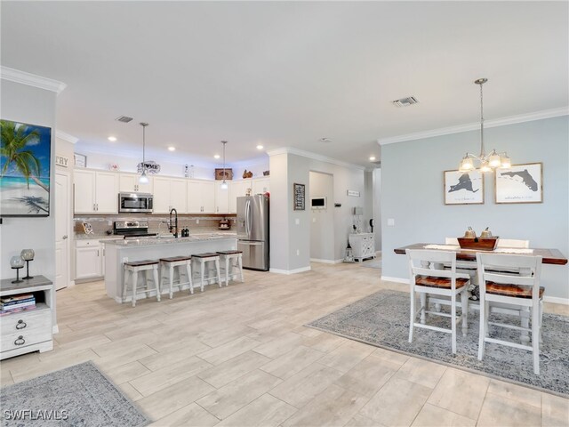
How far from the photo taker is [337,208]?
842 centimetres

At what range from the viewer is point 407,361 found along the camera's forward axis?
2662 mm

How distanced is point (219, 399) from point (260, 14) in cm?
278

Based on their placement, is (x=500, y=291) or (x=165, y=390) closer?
(x=165, y=390)

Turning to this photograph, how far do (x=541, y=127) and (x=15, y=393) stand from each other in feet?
21.7

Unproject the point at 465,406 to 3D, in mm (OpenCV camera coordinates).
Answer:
(1195, 1277, 2018)

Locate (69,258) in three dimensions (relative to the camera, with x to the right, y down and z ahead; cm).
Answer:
(-390, 82, 555)

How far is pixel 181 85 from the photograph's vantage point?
3473 mm

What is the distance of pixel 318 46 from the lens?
106 inches

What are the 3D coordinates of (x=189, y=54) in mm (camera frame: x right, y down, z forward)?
(-873, -1463, 2816)

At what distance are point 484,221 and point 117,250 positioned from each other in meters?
5.70

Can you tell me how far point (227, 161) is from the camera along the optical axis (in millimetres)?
8297

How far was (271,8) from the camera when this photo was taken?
2201mm

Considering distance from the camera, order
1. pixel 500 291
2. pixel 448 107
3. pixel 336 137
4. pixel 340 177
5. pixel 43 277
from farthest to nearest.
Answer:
pixel 340 177
pixel 336 137
pixel 448 107
pixel 43 277
pixel 500 291

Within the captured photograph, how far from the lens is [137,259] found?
474 centimetres

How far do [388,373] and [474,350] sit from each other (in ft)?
3.36

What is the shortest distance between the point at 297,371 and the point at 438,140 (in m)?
4.62

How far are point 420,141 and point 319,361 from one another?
4.42 metres

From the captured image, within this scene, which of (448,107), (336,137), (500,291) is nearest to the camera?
(500,291)

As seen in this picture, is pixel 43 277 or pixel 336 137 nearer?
pixel 43 277

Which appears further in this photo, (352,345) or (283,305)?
(283,305)

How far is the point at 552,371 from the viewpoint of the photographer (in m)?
2.45

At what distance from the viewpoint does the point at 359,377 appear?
239 cm
